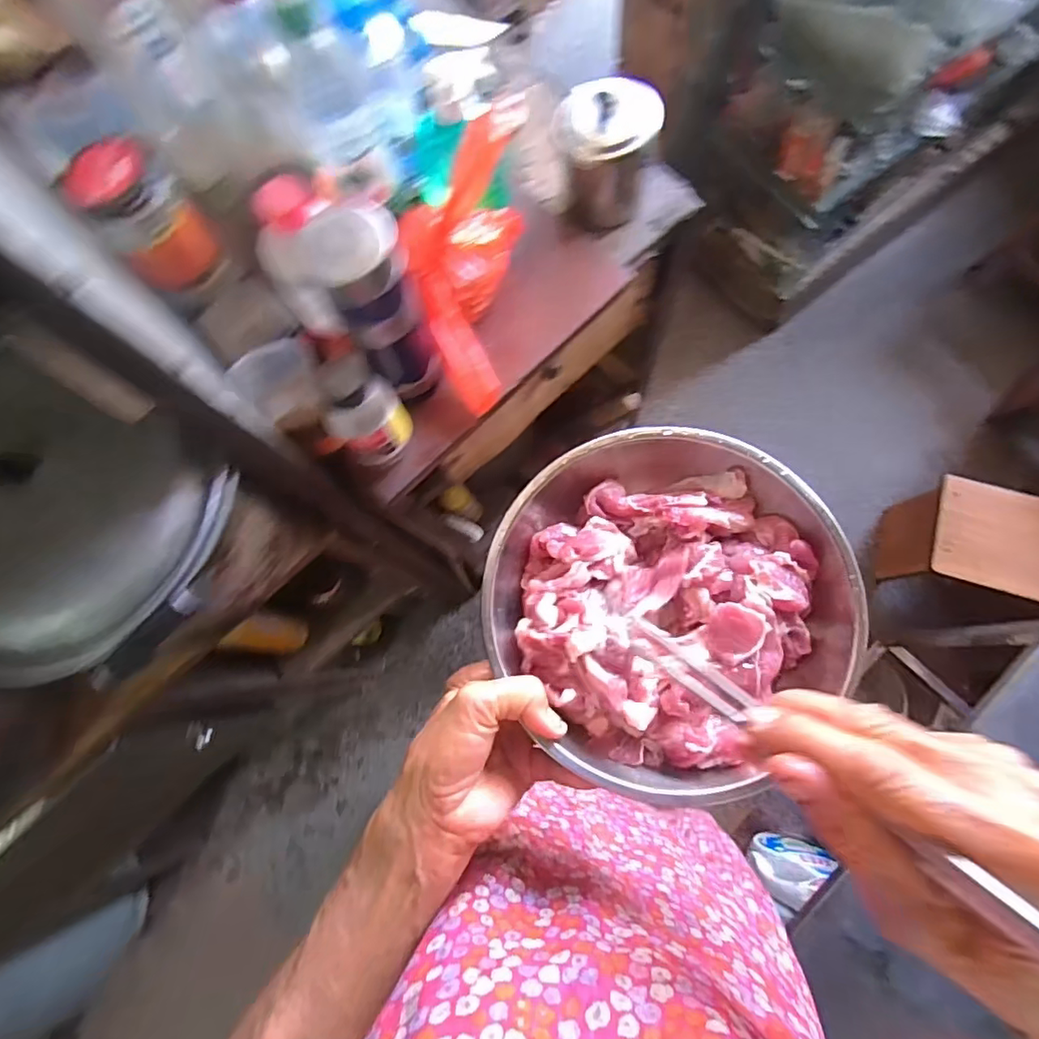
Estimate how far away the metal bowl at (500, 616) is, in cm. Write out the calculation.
Opposite edges: (480, 616), (869, 616)
True span ≈ 23.1 cm
Span in pixels = 869 − 480 = 389 px
Focal length ≈ 550 px
Depth = focal length × true span / span in pixels = 550 × 23.1 / 389 = 32.7 cm
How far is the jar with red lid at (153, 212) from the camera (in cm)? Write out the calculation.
Opposite edges: (83, 148), (213, 288)
True span ≈ 14.2 cm
Span in pixels = √((213 − 83)² + (288 − 148)²) = 191 px
Depth = focal length × true span / span in pixels = 550 × 14.2 / 191 = 40.9 cm
